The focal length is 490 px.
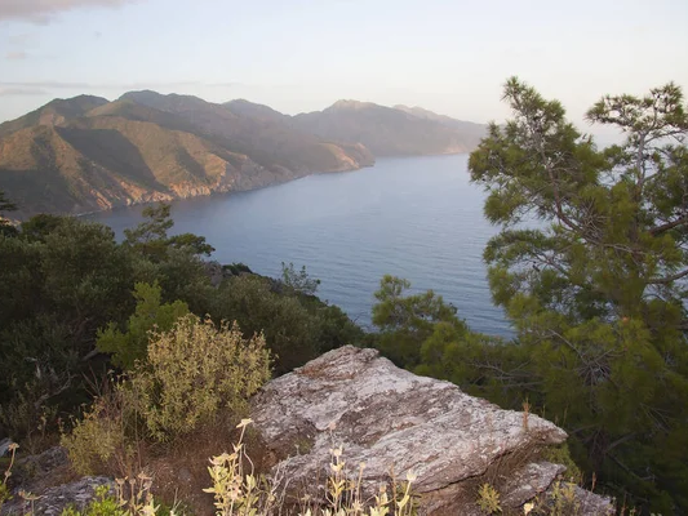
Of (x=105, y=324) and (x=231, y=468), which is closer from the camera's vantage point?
(x=231, y=468)

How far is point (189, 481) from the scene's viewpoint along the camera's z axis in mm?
6114

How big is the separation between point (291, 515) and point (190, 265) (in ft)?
43.9

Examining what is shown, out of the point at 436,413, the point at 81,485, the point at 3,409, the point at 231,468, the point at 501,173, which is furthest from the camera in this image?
the point at 501,173

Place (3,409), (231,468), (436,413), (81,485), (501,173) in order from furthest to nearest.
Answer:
1. (501,173)
2. (3,409)
3. (436,413)
4. (81,485)
5. (231,468)

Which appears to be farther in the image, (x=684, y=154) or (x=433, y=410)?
(x=684, y=154)

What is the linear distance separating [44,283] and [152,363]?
27.3 feet

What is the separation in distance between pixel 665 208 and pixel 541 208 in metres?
2.75

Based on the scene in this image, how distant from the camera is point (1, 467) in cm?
683

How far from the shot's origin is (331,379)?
8287 millimetres

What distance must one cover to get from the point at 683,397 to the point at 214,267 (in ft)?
119

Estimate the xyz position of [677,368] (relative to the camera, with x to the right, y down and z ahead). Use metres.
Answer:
(6.86, 2.28, 10.08)

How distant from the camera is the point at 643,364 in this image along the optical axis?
9547 millimetres

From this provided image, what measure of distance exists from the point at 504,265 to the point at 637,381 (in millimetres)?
4174

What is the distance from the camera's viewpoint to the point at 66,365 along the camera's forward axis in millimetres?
12053

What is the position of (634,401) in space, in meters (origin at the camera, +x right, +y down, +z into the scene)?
(5.53, 2.74, 9.31)

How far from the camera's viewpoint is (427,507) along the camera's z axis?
17.5ft

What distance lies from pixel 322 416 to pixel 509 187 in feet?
24.9

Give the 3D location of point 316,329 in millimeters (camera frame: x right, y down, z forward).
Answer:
(-999, 2640, 17882)

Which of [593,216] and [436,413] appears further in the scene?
[593,216]

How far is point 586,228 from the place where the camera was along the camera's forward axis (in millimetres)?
11751

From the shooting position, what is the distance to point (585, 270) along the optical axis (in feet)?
35.9

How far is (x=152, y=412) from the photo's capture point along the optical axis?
22.1 ft
